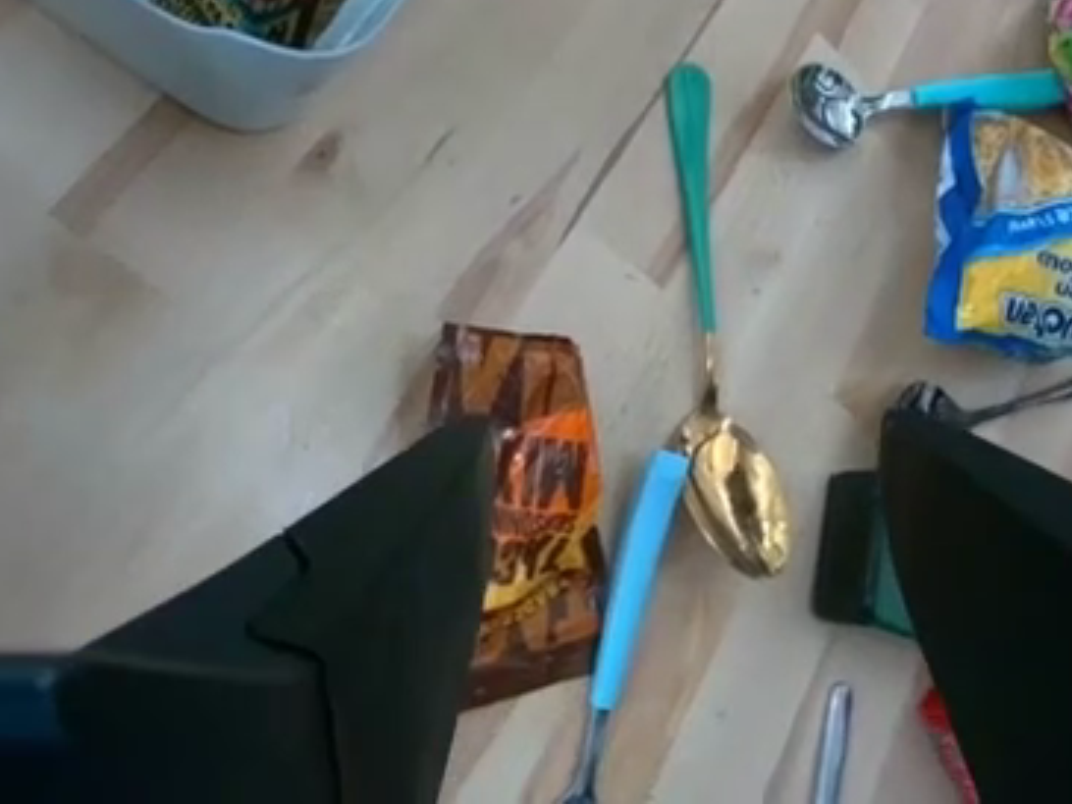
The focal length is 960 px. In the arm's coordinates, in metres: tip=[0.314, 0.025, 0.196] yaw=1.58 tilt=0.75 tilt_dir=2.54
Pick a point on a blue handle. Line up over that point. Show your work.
Blue handle: at (640, 566)
Where the gripper would land: (316, 495)
Gap right in the image ≈ 0.108 m
Gap up in the image ≈ -0.023 m
Image right, in the arm's axes = (cos(yaw), sin(yaw)) = (cos(1.58), sin(1.58)) = (-0.009, 1.000)
Image up, in the arm's axes = (-sin(yaw), cos(yaw)) = (-1.000, -0.009)
Move = gap right × image right + gap up × image up = 0.108 × (-0.009, 1.000) + (-0.023) × (-1.000, -0.009) = (0.022, 0.108) m
Target = tip + move = (0.314, 0.025) + (0.022, 0.108) = (0.336, 0.133) m
Length of the move = √(0.022² + 0.108²) = 0.110 m
Lined up to begin with (within 0.02 m)? 0.110 ≥ 0.02, so no
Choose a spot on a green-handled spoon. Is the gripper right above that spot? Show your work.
Green-handled spoon: at (690, 187)
Where the gripper would land: (316, 495)
Gap right in the image ≈ 0.137 m
Gap up in the image ≈ 0.122 m
Image right, in the arm's axes = (cos(yaw), sin(yaw)) = (cos(1.58), sin(1.58)) = (-0.009, 1.000)
Image up, in the arm's axes = (-sin(yaw), cos(yaw)) = (-1.000, -0.009)
Move = gap right × image right + gap up × image up = 0.137 × (-0.009, 1.000) + 0.122 × (-1.000, -0.009) = (-0.123, 0.136) m
Target = tip + move = (0.314, 0.025) + (-0.123, 0.136) = (0.191, 0.161) m
Length of the move = √((-0.123)² + 0.136²) = 0.183 m
Lined up (within 0.02 m)? 0.183 ≥ 0.02, so no
